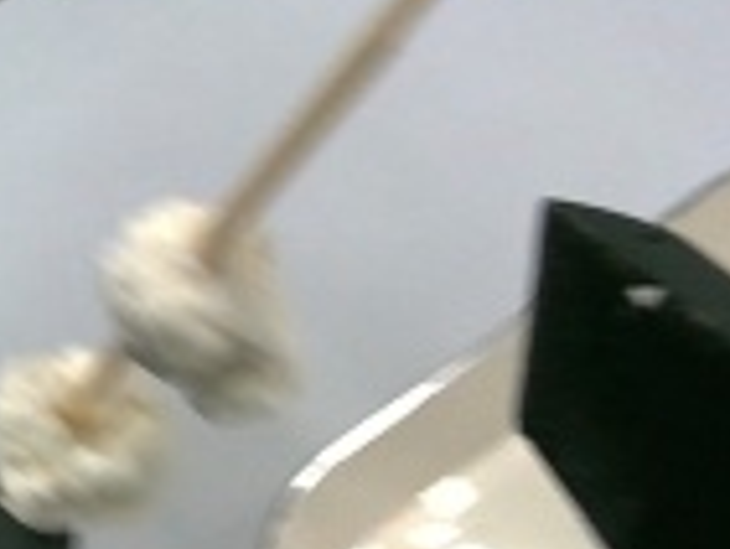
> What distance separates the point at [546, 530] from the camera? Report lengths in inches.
8.2
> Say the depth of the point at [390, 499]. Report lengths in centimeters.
21.5
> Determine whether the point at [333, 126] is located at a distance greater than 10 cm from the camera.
yes
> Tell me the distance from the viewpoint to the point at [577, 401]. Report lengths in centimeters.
9.8
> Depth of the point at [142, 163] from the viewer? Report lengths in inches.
13.2
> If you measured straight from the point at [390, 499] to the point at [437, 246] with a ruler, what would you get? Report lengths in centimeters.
7.5
